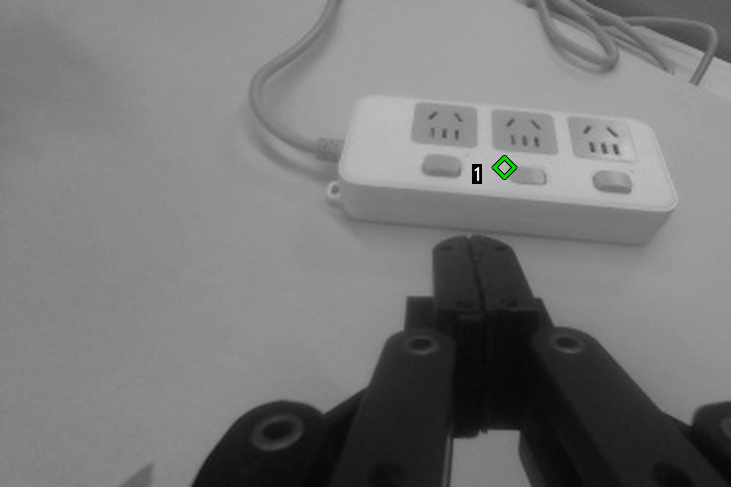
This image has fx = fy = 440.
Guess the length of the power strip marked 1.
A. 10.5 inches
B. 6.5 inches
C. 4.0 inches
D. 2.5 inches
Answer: B.
